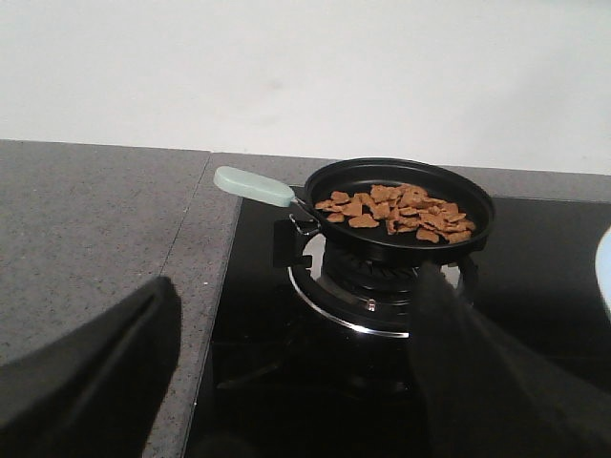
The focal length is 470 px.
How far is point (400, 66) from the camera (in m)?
0.62
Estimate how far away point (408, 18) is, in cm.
59.0
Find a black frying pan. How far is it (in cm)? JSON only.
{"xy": [353, 176], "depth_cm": 47.3}
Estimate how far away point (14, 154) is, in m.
0.63
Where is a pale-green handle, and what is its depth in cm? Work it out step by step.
Location: (236, 181)
Edges: (215, 175), (294, 198)
Size in pixels = sqrt((294 - 215)^2 + (198 - 175)^2) = 82 px
Physical size ≈ 6.3 cm
Distance = focal length * physical size / size in pixels = 470 * 6.3 / 82 = 36.1 cm
